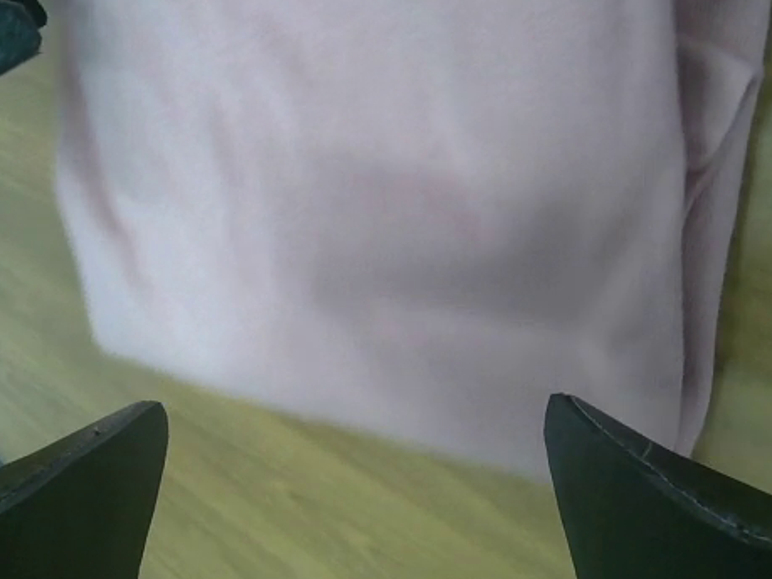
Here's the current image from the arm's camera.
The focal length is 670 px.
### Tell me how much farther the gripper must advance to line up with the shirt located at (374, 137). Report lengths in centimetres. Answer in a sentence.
Only counting the approach direction, the shirt located at (374, 137) is forward of the fingertip plane by 7.9 centimetres.

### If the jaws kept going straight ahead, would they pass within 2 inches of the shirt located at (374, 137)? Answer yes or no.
yes

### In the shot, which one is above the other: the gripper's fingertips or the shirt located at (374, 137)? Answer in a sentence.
In the shot, the shirt located at (374, 137) is above the gripper's fingertips.

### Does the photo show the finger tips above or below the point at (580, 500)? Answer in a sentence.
In the photo, the finger tips are above the point at (580, 500).

